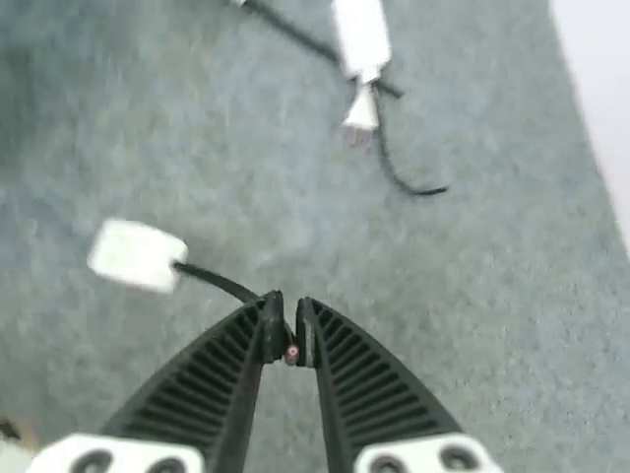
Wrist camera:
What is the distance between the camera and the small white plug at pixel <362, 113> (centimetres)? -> Estimated at 33.4 centimetres.
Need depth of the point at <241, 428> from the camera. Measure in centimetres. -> 9.1 centimetres or so.
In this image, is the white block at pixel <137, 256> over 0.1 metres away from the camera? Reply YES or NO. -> YES.
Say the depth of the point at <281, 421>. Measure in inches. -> Somewhere near 12.5 inches.
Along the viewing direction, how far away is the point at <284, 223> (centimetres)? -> 31.3 centimetres or so.
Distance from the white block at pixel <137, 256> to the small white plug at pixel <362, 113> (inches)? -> Close to 7.4 inches.
